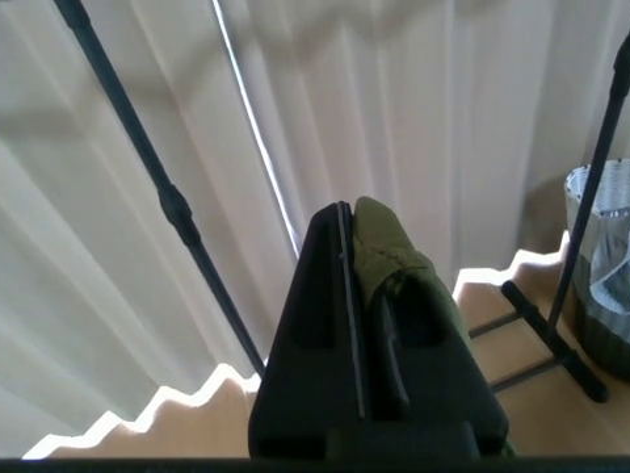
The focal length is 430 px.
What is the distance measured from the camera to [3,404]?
105.5 centimetres

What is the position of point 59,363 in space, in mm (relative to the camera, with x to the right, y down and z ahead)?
(-608, 301, 1014)

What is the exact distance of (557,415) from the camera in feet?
3.40

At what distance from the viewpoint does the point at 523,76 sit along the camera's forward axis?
2.796ft

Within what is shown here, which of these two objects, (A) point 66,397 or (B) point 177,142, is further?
(A) point 66,397

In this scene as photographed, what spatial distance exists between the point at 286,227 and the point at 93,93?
1.458 ft

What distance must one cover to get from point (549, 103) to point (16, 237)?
1.09 metres

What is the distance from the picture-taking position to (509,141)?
95.0cm

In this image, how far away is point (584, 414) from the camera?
1.02 m

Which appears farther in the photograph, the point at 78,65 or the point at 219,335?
the point at 219,335

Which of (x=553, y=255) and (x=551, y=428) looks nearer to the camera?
(x=551, y=428)

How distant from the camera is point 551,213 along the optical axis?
3.747 ft

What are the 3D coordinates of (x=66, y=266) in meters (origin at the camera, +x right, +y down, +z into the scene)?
(-0.494, 0.058, 0.847)

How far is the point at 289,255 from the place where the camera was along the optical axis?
98.4 cm

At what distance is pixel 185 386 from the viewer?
1.22m

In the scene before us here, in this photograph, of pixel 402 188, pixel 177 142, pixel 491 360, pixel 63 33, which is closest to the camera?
pixel 63 33

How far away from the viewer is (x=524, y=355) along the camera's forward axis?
1.19 metres

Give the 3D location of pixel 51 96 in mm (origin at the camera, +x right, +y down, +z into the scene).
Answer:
(-400, -213, 647)

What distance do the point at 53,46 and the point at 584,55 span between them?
3.103ft

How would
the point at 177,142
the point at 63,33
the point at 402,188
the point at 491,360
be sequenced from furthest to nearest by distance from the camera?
the point at 491,360
the point at 402,188
the point at 177,142
the point at 63,33

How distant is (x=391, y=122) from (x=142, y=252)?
22.30 inches

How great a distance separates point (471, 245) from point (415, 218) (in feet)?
0.71

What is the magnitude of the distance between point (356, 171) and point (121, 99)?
533mm
